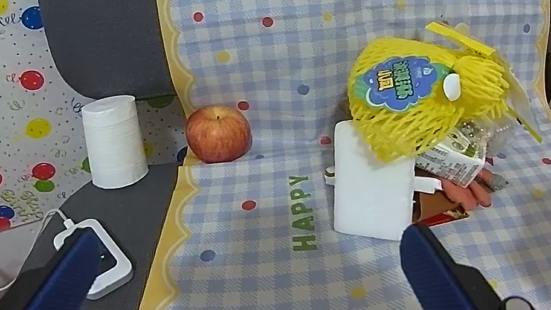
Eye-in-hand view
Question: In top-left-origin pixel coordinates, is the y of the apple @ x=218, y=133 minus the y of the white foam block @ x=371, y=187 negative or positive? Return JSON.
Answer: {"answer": "negative"}

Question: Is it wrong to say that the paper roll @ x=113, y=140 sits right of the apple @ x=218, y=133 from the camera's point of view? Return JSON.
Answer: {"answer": "yes"}

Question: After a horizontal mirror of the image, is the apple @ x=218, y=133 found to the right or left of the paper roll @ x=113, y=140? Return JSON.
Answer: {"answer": "left"}

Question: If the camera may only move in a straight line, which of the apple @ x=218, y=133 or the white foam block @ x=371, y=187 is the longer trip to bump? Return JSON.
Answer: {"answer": "the apple"}

